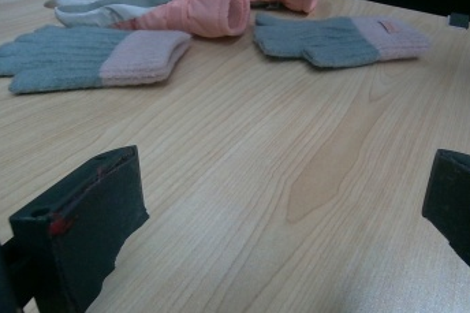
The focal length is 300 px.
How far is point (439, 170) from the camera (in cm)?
8.3
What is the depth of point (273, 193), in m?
0.158
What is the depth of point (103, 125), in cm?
19.6
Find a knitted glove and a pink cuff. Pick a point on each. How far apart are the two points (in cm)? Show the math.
Knitted glove: pixel (339, 43), depth: about 26.9 cm
Pink cuff: pixel (205, 11), depth: about 26.5 cm
Difference across the image: about 12.4 cm
Depth difference = 26.9 - 26.5 = 0.4 cm
Distance = sqrt(difference across the image^2 + depth difference^2) = sqrt(12.4^2 + 0.4^2) = 12.4 cm
